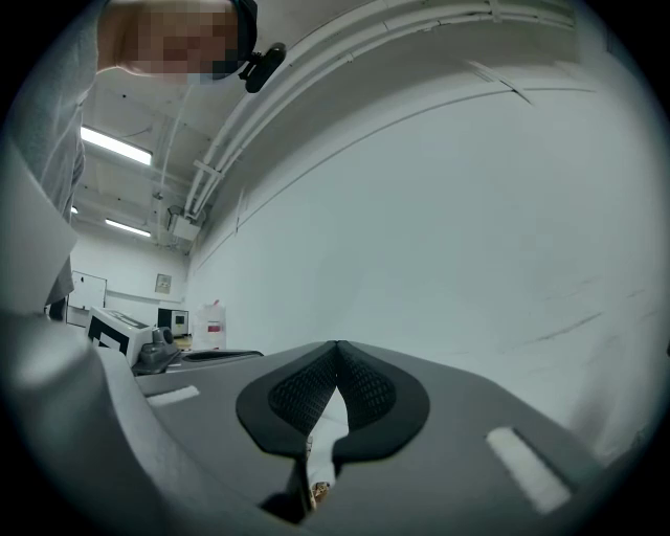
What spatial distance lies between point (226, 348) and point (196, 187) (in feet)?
6.601

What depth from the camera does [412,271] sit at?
1.638ft

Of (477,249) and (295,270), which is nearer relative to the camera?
(477,249)

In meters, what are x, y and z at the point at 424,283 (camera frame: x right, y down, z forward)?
(0.292, 0.065, 0.469)

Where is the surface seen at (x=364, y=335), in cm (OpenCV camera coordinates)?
(10.9, 26.3, 53.6)

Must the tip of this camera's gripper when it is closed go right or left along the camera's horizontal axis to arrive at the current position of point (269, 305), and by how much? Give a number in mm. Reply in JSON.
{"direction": "left", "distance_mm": 390}

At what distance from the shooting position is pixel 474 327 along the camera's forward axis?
1.144ft

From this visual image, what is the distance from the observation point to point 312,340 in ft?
2.163

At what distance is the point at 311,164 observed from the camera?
1.003m

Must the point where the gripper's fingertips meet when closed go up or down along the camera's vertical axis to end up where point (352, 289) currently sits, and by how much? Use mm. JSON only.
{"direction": "down", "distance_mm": 51}

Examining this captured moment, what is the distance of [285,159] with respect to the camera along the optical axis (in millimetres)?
1300

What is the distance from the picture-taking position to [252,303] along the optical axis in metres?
1.023

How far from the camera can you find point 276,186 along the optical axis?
4.014 ft

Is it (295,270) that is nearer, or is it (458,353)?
(458,353)

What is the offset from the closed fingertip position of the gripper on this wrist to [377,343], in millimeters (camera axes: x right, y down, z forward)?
(156, 229, 396)

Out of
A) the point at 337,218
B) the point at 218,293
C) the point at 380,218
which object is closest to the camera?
the point at 380,218

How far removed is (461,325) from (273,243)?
1071 mm

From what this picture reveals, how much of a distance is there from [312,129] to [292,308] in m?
1.525

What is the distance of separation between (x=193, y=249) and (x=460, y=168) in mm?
5520

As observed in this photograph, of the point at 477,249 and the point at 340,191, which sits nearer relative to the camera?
the point at 477,249

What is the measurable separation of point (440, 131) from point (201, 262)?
3662 mm

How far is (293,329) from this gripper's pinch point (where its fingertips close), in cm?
71.9

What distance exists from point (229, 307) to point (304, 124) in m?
1.996

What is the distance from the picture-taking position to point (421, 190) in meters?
0.539

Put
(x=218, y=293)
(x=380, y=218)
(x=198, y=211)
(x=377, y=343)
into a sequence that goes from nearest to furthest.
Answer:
(x=377, y=343) < (x=380, y=218) < (x=218, y=293) < (x=198, y=211)

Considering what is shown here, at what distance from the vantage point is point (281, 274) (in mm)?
896

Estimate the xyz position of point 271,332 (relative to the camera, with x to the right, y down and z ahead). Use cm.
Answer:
(-36.7, 40.3, 83.5)
